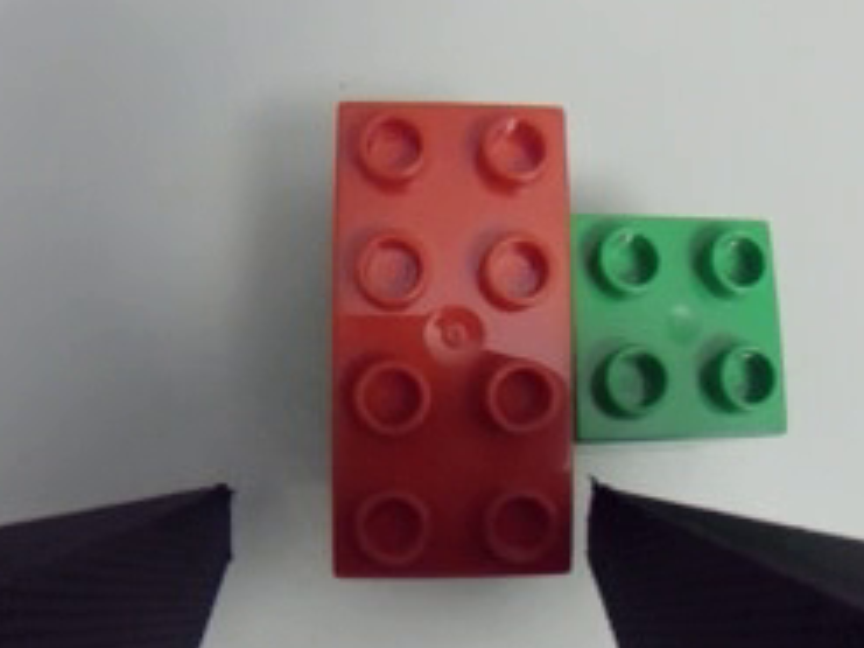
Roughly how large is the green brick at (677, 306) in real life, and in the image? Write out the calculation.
Physical size ≈ 3.0 cm
Edges: (676, 220), (681, 441)
Apparent size = sqrt((681 - 676)^2 + (441 - 220)^2) = 221 px
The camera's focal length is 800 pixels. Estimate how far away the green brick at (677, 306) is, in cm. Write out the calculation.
Depth = focal length * physical size / apparent size = 800 * 3.0 / 221 = 10.9 cm
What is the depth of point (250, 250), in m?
0.145
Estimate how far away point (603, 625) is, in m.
0.132
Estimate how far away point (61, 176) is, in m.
0.147
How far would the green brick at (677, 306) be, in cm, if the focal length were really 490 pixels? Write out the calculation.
Depth = focal length * physical size / apparent size = 490 * 3.0 / 221 = 6.7 cm
